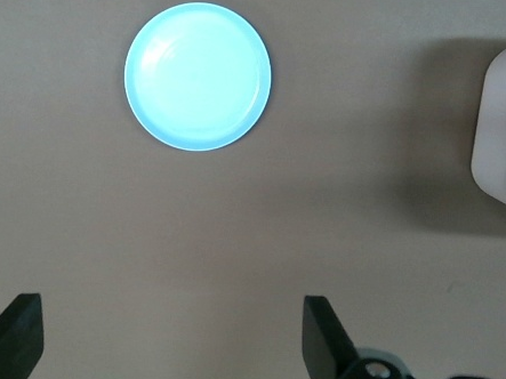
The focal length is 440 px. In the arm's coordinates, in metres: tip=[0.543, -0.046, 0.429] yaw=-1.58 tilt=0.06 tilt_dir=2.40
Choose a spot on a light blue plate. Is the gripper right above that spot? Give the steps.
Light blue plate: at (198, 63)
Spot straight below the gripper: (205, 157)
Error right in the picture: about -0.006 m
Error up in the picture: about 0.122 m
Picture right, in the arm's axes = (cos(yaw), sin(yaw)) = (cos(-1.58), sin(-1.58)) = (-0.009, -1.000)
Picture up, in the arm's axes = (-sin(yaw), cos(yaw)) = (1.000, -0.009)
Move = error right * picture right + error up * picture up = -0.006 * (-0.009, -1.000) + 0.122 * (1.000, -0.009) = (0.122, 0.005) m
Goal = tip + move = (0.543, -0.046) + (0.122, 0.005) = (0.665, -0.041) m
Distance to move = sqrt(0.122^2 + 0.005^2) = 0.122 m
Lined up (within 0.02 m)? 0.122 >= 0.02, so no
